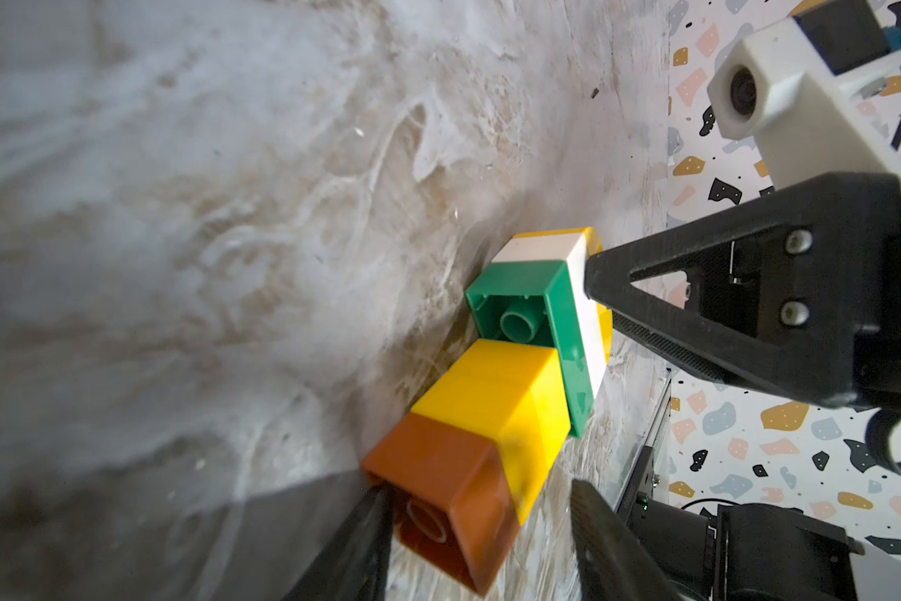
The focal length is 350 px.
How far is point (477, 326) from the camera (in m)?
0.131
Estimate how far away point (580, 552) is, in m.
0.084
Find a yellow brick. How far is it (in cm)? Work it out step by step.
Pixel: (496, 396)
Opposite edges: (461, 357), (556, 456)
Size in the image = sqrt((556 - 461)**2 + (456 - 357)**2) = 137 px
Real size ~ 4.2 cm
Depth = focal length * real size / size in the image = 350 * 4.2 / 137 = 10.7 cm
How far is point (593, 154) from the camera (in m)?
0.232
